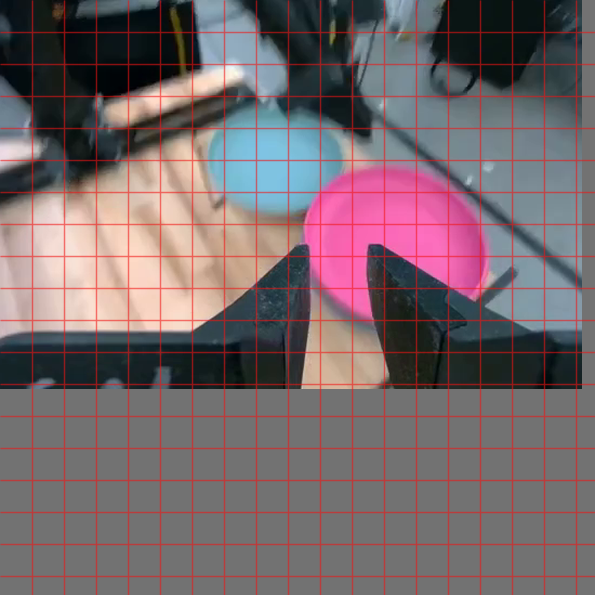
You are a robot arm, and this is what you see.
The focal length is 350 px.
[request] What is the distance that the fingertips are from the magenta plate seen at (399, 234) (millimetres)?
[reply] 323 millimeters
